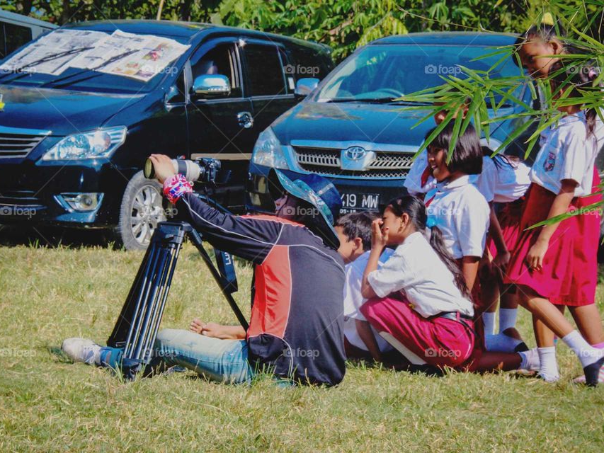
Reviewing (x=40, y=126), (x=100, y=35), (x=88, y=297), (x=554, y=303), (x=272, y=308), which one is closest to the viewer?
(x=272, y=308)

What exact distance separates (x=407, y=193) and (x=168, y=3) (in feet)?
76.5

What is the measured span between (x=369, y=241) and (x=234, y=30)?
7453 mm

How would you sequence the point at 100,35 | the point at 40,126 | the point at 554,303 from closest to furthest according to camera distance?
1. the point at 554,303
2. the point at 40,126
3. the point at 100,35

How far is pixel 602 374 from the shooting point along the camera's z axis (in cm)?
906

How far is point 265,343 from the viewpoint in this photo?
7.63 metres

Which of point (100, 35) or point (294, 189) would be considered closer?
point (294, 189)

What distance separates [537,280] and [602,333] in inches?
22.0

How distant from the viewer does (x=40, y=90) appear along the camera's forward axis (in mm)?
14895

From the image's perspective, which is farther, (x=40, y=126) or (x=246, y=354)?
(x=40, y=126)

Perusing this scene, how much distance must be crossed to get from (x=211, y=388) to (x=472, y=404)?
4.22ft

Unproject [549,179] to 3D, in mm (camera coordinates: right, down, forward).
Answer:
(1274, -243, 8847)

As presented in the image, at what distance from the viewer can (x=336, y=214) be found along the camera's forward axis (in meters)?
8.41

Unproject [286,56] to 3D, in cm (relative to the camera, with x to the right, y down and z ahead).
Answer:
(-17, -184, 1864)

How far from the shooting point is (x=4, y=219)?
44.4 ft

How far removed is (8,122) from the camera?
13.9 metres

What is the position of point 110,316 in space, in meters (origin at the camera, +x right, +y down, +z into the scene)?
(-1.17, 0.55, 10.47)

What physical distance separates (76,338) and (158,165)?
1.71m

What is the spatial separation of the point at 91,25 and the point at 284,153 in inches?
170

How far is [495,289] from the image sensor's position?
10151mm

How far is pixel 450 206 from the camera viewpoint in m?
9.34

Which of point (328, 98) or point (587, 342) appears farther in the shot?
point (328, 98)

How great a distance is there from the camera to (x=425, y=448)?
6.94 meters
